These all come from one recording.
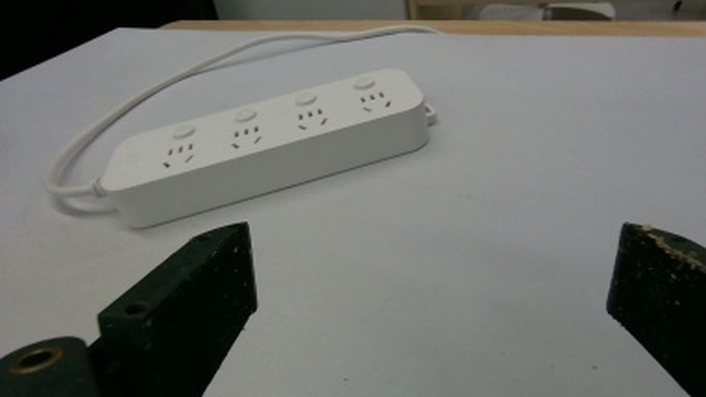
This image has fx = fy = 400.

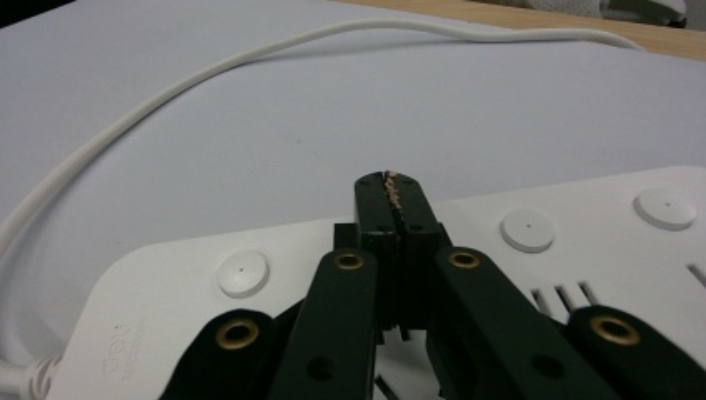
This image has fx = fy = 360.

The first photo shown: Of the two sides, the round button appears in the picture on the left.
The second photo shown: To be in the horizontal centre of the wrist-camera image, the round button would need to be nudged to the left.
